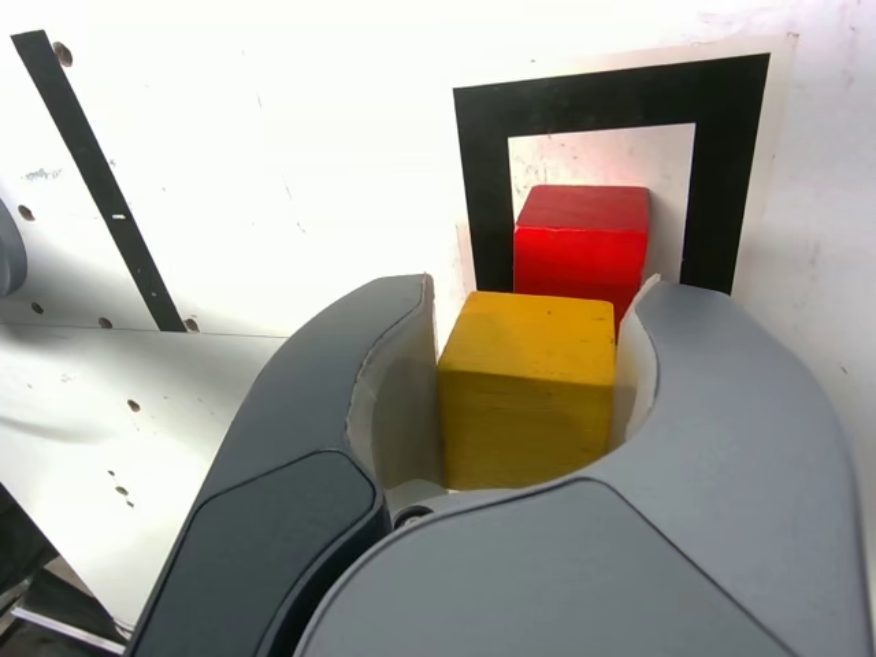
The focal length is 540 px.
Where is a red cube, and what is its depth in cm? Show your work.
Location: (579, 236)
Edge pixels: (515, 252), (644, 259)
Size in pixels = √((644 - 515)² + (259 - 252)²) = 129 px
Actual size ≈ 3.8 cm
Distance = focal length · actual size / size in pixels = 540 · 3.8 / 129 = 15.9 cm
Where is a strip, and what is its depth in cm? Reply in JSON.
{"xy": [32, 44], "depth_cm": 22.5}
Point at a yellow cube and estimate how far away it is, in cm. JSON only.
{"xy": [539, 379], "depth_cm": 11.6}
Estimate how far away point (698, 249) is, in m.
0.193
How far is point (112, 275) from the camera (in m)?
0.289
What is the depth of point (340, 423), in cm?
7.9
